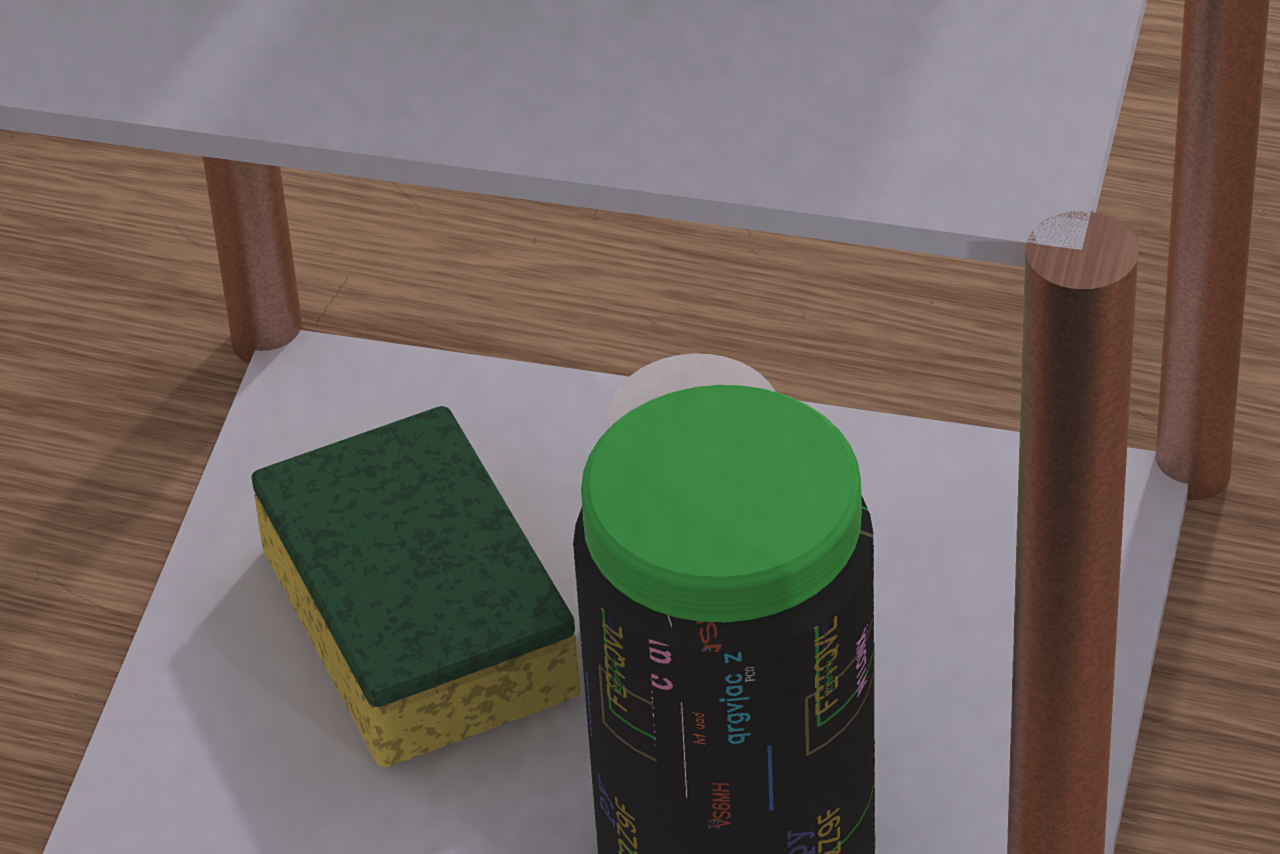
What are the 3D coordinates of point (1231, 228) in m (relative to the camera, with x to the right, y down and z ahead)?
(0.150, -0.050, 1.088)

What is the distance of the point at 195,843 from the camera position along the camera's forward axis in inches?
42.68

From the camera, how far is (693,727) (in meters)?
0.98

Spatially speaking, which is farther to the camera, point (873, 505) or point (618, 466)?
point (873, 505)

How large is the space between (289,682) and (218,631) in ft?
0.09

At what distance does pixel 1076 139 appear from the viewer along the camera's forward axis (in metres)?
0.80

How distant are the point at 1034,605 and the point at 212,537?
1.211 ft

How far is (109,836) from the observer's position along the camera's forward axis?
42.79 inches

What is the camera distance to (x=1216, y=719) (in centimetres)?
110.6

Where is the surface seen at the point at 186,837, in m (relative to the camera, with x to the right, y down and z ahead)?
(-0.114, 0.104, 1.086)

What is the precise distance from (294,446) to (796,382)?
0.14 m

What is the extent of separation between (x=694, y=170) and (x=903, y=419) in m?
0.38

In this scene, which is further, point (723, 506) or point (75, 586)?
point (75, 586)

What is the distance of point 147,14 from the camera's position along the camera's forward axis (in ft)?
2.75

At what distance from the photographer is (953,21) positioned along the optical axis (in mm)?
828

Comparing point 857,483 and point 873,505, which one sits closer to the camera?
point 857,483

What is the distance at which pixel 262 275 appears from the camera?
118.5 cm
